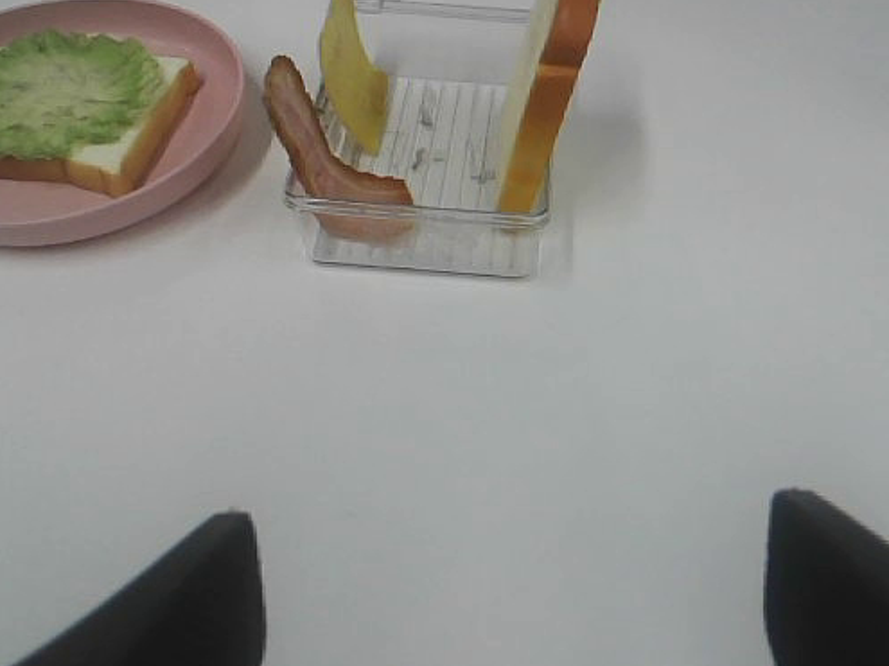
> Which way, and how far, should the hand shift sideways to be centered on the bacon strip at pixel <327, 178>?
Left by 8.2 cm
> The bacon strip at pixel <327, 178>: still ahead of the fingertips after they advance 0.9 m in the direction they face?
No
